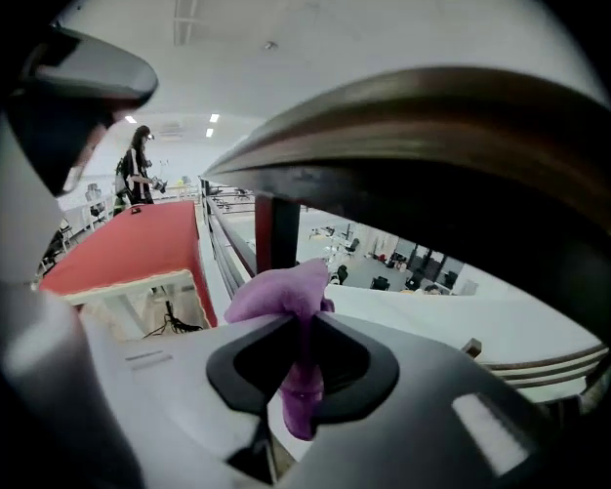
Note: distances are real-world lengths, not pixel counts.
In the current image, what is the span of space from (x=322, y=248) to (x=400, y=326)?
3.801 metres

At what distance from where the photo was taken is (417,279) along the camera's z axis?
4.833 metres

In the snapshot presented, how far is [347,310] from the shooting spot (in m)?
2.103

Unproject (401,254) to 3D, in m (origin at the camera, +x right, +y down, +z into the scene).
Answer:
(4.908, 0.527, 6.698)

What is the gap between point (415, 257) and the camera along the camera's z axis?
6149 mm

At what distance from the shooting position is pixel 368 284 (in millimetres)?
5450

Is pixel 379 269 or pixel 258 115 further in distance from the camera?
pixel 379 269

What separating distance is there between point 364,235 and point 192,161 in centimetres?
889.2

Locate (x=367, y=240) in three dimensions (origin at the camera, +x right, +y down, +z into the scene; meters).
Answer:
(3.383, -0.203, 7.636)

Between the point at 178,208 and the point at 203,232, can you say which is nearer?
the point at 178,208

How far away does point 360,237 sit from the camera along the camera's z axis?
7.888 metres

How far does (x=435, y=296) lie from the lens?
1143 millimetres

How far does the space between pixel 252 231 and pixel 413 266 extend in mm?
7398

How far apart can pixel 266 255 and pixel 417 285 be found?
6.502 metres

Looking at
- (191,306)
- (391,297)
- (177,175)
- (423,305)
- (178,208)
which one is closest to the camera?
(191,306)

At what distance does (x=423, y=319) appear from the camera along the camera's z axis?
4.082 feet

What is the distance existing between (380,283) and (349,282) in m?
1.558

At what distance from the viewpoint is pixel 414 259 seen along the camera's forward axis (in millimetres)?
6208

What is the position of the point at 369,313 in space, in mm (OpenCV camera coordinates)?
(864, 950, 1804)

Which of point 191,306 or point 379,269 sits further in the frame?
point 379,269

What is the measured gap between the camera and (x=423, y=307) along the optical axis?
1.248 m

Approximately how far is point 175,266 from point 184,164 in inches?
270.95

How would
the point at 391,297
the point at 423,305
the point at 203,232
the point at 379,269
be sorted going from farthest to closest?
1. the point at 379,269
2. the point at 203,232
3. the point at 391,297
4. the point at 423,305
